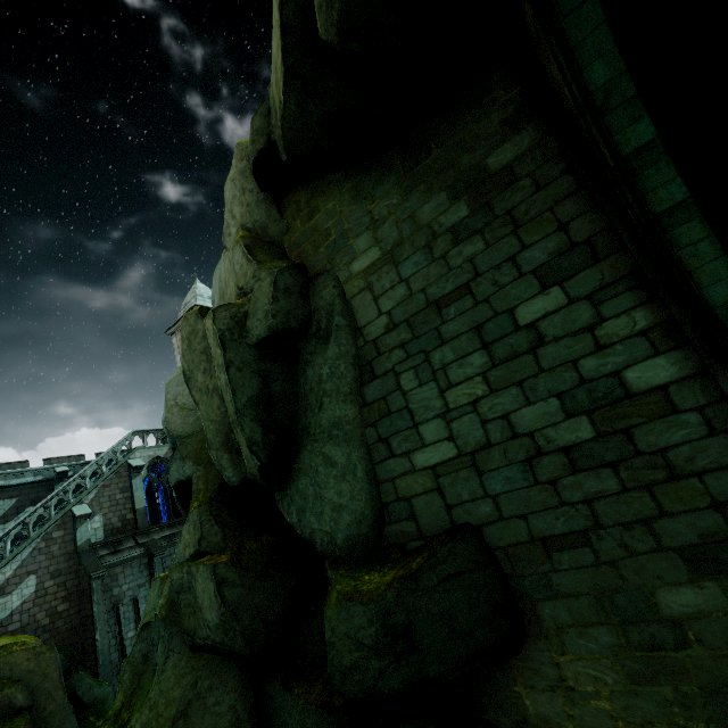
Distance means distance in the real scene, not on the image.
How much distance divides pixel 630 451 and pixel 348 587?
214 inches

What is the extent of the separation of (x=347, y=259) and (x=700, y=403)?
7322 millimetres

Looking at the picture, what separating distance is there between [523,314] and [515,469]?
2842mm

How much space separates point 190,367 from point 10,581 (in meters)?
17.6

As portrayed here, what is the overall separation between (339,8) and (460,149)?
10.7 ft

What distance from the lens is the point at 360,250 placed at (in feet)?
29.5

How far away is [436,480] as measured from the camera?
7469 millimetres

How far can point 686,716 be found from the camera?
514 cm

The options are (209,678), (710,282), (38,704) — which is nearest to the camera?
(710,282)

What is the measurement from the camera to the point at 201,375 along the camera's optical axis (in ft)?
34.7

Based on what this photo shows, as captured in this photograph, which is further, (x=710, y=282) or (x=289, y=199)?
(x=289, y=199)

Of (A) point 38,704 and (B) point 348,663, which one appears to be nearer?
(B) point 348,663

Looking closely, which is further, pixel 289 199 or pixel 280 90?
pixel 289 199

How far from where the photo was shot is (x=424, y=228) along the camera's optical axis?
26.3 ft

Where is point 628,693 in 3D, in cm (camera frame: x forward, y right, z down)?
(552, 401, 499)

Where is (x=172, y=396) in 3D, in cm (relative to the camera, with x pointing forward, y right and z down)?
(1716, -903, 153)

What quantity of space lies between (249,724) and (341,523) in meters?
5.28

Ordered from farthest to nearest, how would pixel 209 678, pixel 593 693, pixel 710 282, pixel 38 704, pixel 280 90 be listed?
pixel 38 704
pixel 209 678
pixel 280 90
pixel 593 693
pixel 710 282

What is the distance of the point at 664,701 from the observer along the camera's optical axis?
5285mm

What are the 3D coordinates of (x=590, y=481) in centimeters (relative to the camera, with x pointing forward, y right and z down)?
(598, 373, 193)

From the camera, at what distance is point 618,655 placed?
5621mm

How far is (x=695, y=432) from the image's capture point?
5305 millimetres

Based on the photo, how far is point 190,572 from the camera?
32.8ft
